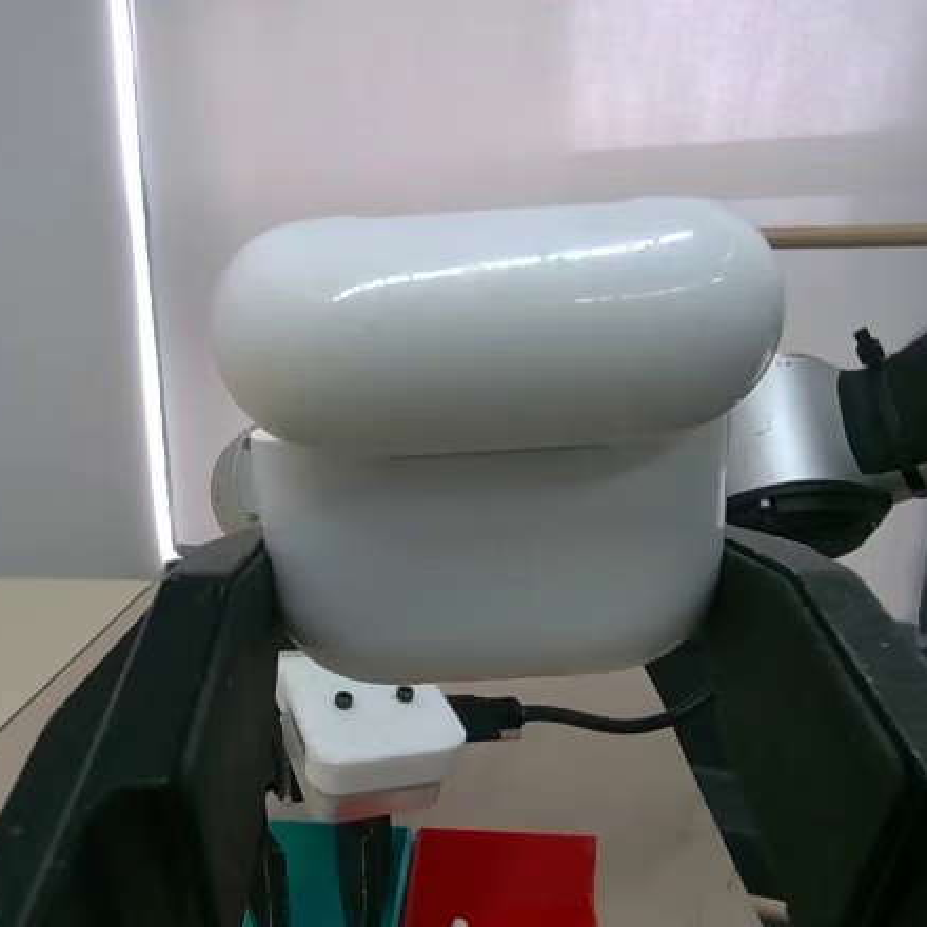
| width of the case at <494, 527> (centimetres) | 4.9 |
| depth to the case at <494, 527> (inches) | 3.4 |
